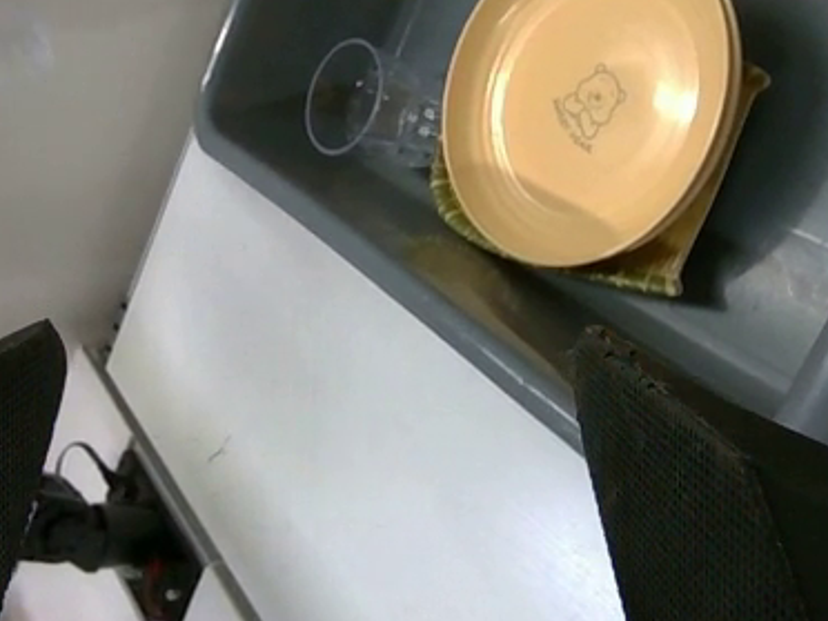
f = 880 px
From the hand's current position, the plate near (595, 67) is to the right.
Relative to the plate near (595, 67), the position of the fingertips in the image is lower.
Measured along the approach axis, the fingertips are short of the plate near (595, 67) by 0.32 meters.
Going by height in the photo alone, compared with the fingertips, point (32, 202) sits higher.
